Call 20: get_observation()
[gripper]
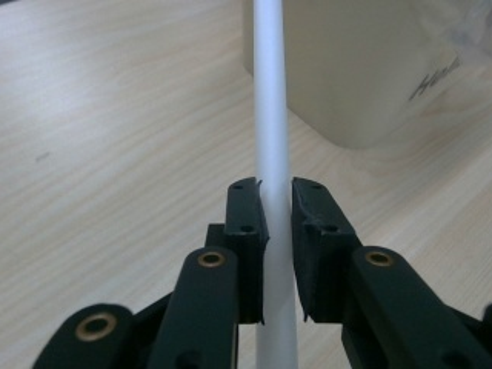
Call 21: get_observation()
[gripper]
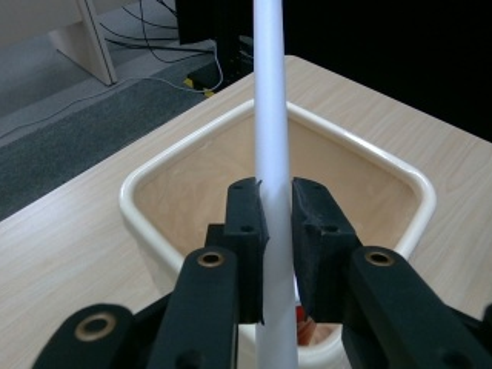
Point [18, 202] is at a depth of 117.9 centimeters.
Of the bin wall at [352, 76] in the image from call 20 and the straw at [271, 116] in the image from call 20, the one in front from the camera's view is the straw.
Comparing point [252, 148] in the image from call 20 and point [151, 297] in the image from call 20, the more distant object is point [252, 148] in the image from call 20.
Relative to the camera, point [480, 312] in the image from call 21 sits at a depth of 30.9 centimeters.
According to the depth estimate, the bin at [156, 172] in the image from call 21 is 22.2 centimeters from the camera.
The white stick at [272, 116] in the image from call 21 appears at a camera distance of 11.5 centimeters.
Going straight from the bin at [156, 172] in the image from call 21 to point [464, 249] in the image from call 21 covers 33.1 centimeters.
